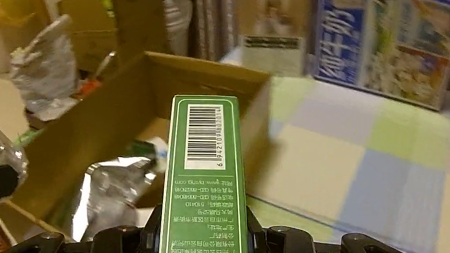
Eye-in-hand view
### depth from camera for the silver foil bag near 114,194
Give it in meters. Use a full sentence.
Along the camera's viewing axis, the silver foil bag near 114,194 is 0.408 m out.

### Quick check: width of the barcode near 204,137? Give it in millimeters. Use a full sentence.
Side to side, the width of the barcode near 204,137 is about 14 mm.

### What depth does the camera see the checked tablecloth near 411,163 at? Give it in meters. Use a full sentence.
The distance from the camera to the checked tablecloth near 411,163 is 0.480 m.

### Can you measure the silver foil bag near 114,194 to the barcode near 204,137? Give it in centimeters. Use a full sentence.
A straight line from the silver foil bag near 114,194 to the barcode near 204,137 would be 30.6 cm long.

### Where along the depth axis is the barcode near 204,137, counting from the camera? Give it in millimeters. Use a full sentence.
The estimated depth of the barcode near 204,137 from the camera is 131 mm.

